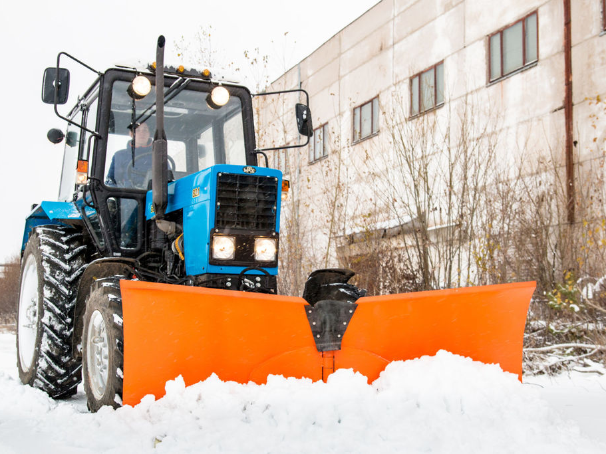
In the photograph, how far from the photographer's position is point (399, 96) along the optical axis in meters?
13.4

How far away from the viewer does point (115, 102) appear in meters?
4.48

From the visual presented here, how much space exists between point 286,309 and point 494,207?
7388 millimetres

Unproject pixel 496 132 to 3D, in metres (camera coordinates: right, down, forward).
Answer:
(3.27, -1.60, 10.81)

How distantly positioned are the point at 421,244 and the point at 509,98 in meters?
3.59

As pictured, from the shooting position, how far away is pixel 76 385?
15.1ft

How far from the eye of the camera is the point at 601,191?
8963mm

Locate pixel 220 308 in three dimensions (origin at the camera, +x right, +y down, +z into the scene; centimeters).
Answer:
(-41, 40, 318)

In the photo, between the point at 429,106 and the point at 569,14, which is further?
the point at 429,106

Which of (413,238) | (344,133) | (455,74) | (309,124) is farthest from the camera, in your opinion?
(344,133)

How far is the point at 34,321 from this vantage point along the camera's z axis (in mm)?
4902

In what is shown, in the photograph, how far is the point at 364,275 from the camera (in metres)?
9.38

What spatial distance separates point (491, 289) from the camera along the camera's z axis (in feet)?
11.0

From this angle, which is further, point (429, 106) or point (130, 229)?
point (429, 106)

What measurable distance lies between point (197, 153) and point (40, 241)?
1.27 m

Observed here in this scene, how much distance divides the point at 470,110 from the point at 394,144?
119 inches

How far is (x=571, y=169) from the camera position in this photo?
380 inches

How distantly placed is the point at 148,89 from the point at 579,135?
7.46 metres

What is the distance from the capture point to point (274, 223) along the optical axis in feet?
13.3

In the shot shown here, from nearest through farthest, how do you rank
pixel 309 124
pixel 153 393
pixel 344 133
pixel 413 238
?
pixel 153 393 → pixel 309 124 → pixel 413 238 → pixel 344 133

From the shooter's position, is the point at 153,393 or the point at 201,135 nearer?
the point at 153,393

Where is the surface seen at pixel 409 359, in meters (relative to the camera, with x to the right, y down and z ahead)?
(0.57, 0.70, 3.41)

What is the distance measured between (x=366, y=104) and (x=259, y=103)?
422 cm
